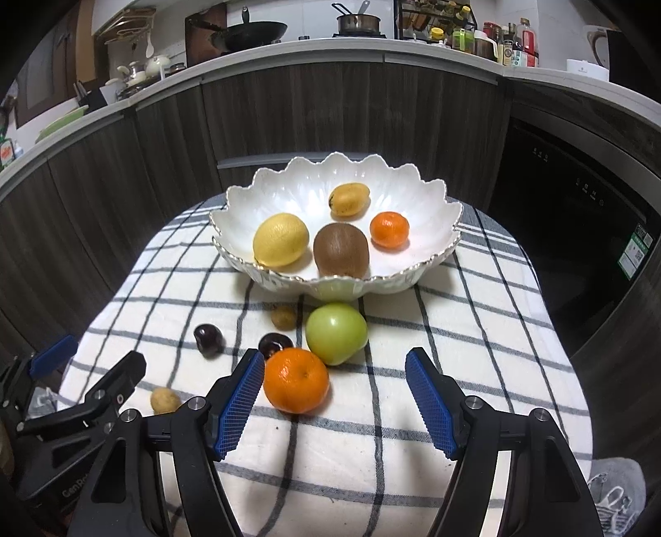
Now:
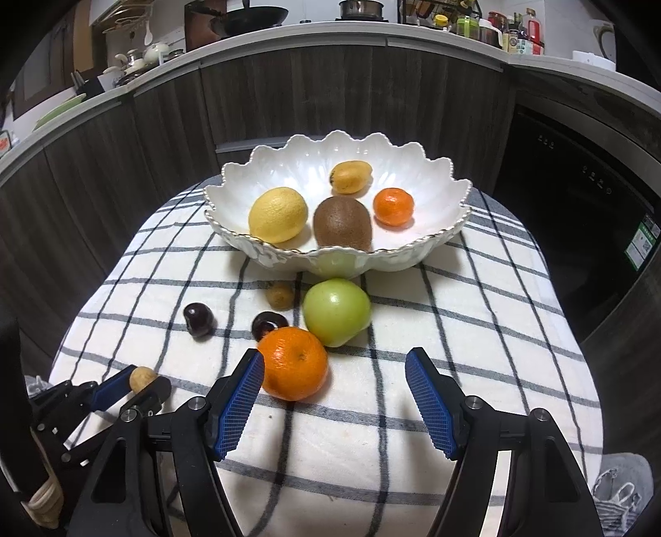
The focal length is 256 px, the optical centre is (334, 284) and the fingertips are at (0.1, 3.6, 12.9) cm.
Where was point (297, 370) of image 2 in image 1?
[301, 386]
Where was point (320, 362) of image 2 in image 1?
[321, 378]
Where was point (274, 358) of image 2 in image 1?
[281, 376]
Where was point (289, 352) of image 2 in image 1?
[294, 370]
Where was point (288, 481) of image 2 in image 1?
[294, 485]
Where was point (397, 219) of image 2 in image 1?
[393, 242]
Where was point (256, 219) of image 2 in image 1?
[260, 245]
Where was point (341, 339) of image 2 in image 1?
[340, 358]
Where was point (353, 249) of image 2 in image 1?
[351, 278]
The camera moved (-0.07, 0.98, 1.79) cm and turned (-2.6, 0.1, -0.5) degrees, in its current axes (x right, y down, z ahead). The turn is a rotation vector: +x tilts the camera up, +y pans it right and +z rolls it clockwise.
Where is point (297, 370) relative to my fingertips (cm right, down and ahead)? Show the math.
Same point in image 1: (301, 386)
Lens distortion: small
With the camera's turn undone = (301, 386) rotated by (2.6, -0.1, 0.5) degrees = (300, 373)
Parallax in x = 300 − 297 = 3 px, too small to triangulate
Estimated depth ≈ 13.9 cm
Right of the camera ≈ -2.1 cm
Down from the camera ≈ 4.9 cm
Offset = (right, down, depth) − fingertips = (-2.1, 4.9, 13.9) − (0.1, 3.6, 12.9) = (-2.2, 1.3, 1.0) cm
If I closed now, would that point be between the fingertips? maybe
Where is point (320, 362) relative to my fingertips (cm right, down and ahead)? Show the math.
Same point in image 1: (321, 378)
Lens distortion: small
With the camera's turn undone = (321, 378) rotated by (2.6, -0.1, 0.5) degrees = (320, 365)
Parallax in y = 365 − 362 = 3 px, too small to triangulate
Estimated depth ≈ 14.6 cm
Right of the camera ≈ -0.8 cm
Down from the camera ≈ 4.6 cm
Offset = (right, down, depth) − fingertips = (-0.8, 4.6, 14.6) − (0.1, 3.6, 12.9) = (-0.9, 1.0, 1.7) cm
If I closed now, would that point be between the fingertips? maybe
